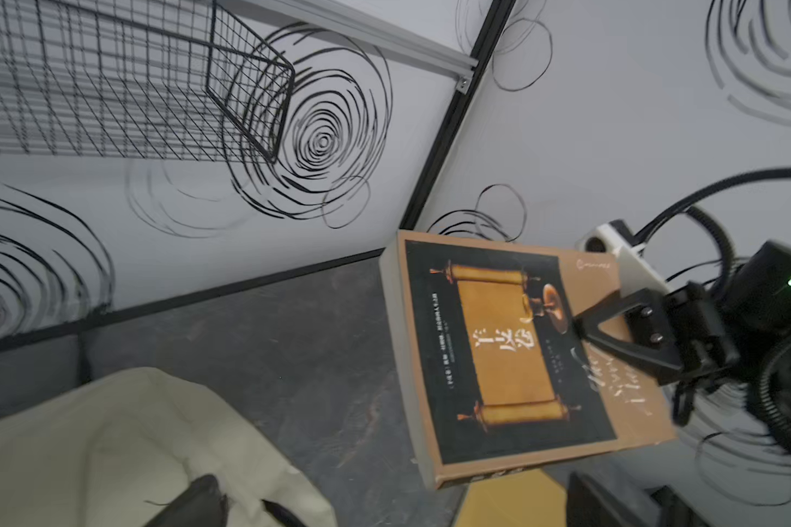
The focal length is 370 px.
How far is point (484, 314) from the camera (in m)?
0.254
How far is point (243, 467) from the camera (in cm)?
40.6
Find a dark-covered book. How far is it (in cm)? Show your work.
Position in the image: (518, 397)
Edge pixels: (503, 243), (547, 462)
Apparent size = √((547 − 503)² + (462 − 243)²) = 223 px
Physical size ≈ 14.7 cm
Depth = focal length × physical size / apparent size = 370 × 14.7 / 223 = 24.4 cm
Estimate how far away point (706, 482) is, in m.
0.637
